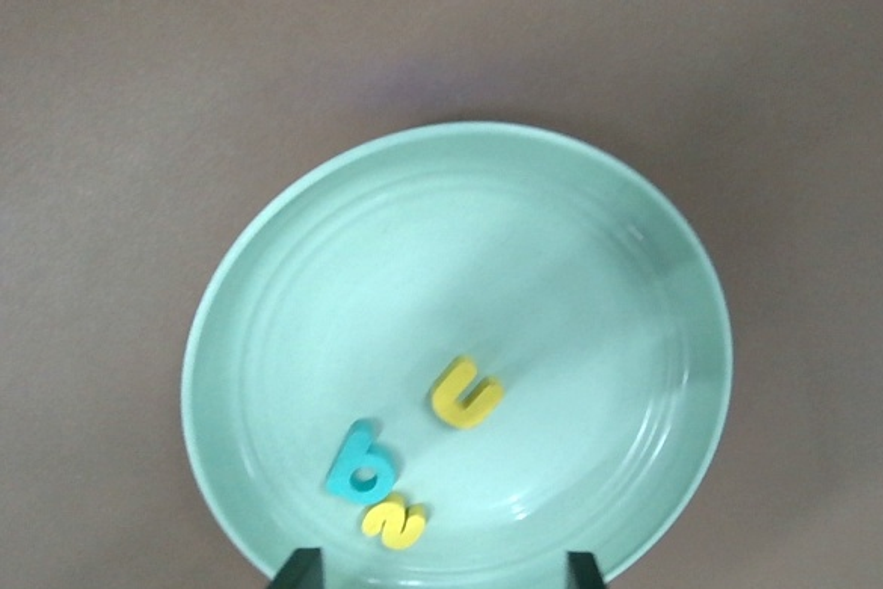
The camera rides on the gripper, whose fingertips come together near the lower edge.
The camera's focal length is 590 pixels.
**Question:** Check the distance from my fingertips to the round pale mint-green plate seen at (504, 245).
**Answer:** approx. 11.6 cm

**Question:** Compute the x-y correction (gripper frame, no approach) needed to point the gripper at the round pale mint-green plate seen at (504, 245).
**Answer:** 1.8 cm right, 9.7 cm up

